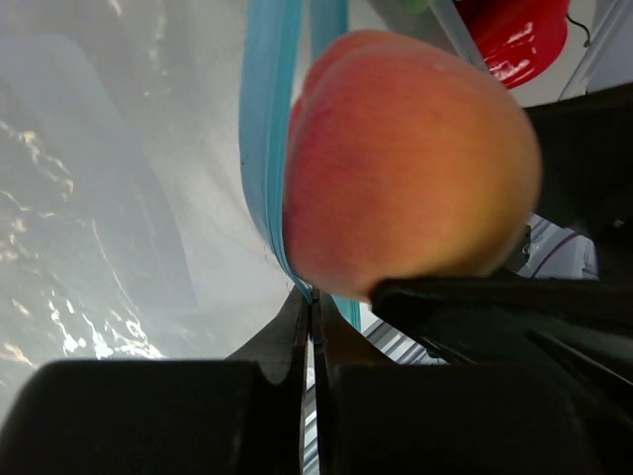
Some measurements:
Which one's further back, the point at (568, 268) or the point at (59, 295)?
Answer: the point at (568, 268)
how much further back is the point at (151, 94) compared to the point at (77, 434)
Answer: about 6.9 inches
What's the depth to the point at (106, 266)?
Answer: about 8.8 inches
